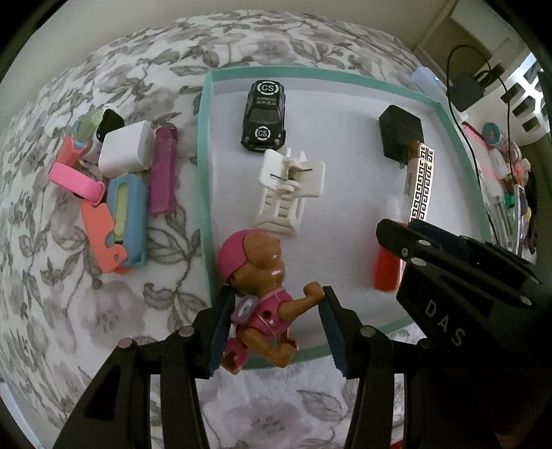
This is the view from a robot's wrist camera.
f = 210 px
The purple lighter seen at x=163, y=169 and the patterned bar seen at x=421, y=183: distance in inches?
Answer: about 8.1 inches
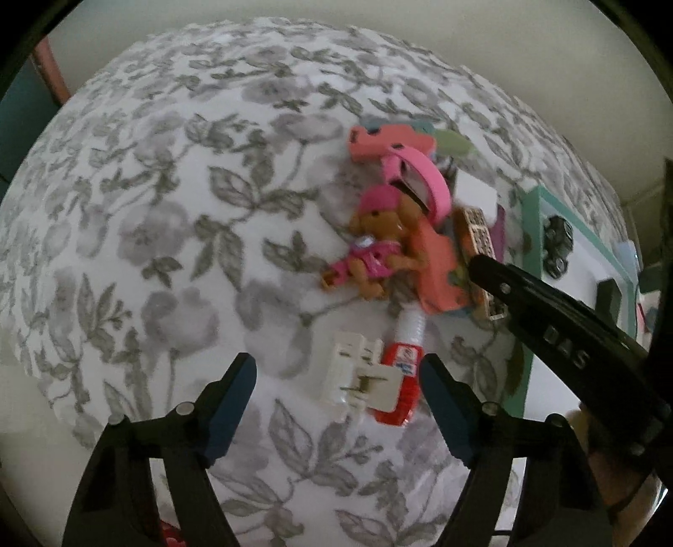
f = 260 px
The red glue bottle seen at x=410, y=375 and the spot at pixel x=236, y=495: distance in inches?
Answer: about 5.9 inches
